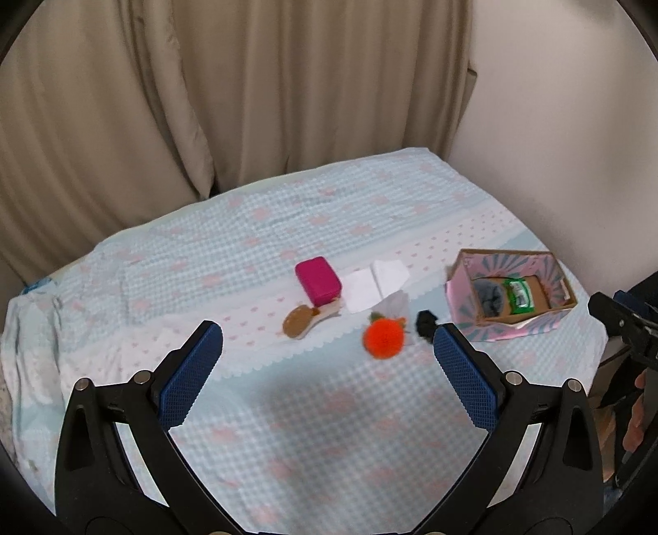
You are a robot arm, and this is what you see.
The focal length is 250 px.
Does the camera see point (465,172) from a shorter distance than point (355,421)?
A. Yes
B. No
Answer:
B. No
How much is the distance from point (465,172) to point (298,141)?
A. 79.1 centimeters
B. 38.8 centimeters
C. 9.3 centimeters
D. 19.0 centimeters
Answer:
A. 79.1 centimeters
What depth would a depth sensor at the camera report for point (188,305)?
A. 90.1 centimeters
B. 154.0 centimeters
C. 52.7 centimeters
D. 263.3 centimeters
Answer:
C. 52.7 centimeters
